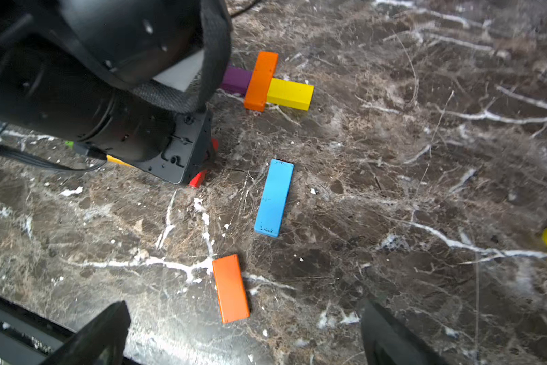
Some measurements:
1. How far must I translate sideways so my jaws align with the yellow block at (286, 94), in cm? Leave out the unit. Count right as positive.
6.0
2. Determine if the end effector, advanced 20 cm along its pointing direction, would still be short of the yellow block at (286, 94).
Yes.
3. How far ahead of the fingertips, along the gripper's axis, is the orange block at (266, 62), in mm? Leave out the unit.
314
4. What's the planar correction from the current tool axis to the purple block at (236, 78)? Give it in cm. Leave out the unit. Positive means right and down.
[-1.0, -6.5]
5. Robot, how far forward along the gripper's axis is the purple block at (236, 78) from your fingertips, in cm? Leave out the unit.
30.0
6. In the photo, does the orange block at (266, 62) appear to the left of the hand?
No.
